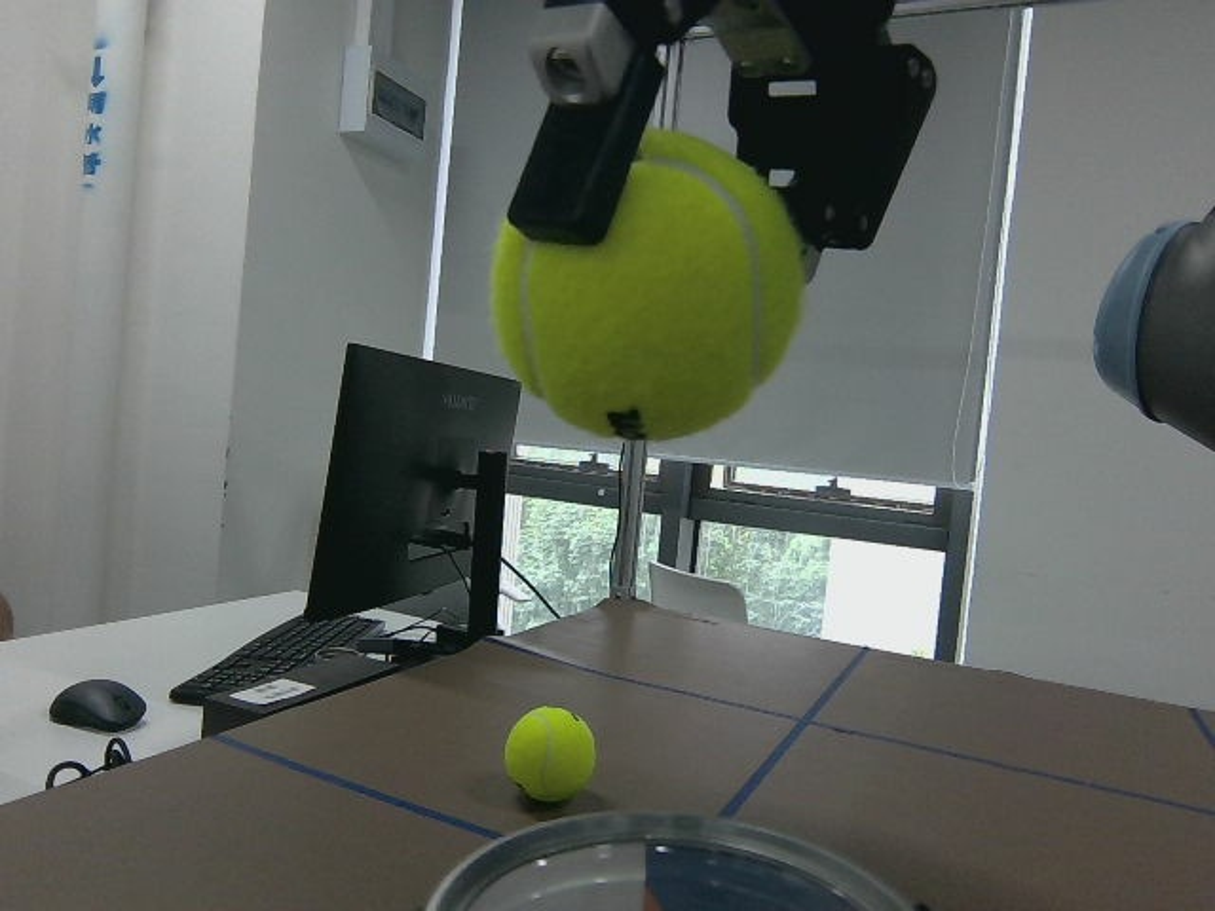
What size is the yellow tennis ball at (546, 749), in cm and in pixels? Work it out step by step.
True span ≈ 6.8 cm
Opposite edges: (518, 721), (584, 786)
Apparent span = √((584 - 518)² + (786 - 721)²) = 93 px
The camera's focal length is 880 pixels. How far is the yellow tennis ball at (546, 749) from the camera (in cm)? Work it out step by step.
Depth = focal length · true span / apparent span = 880 · 6.8 / 93 = 64.3 cm
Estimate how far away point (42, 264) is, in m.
2.350
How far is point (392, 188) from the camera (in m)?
2.705
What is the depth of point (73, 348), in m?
2.267
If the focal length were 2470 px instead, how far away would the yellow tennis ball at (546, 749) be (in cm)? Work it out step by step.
Depth = focal length · true span / apparent span = 2470 · 6.8 / 93 = 180.6 cm
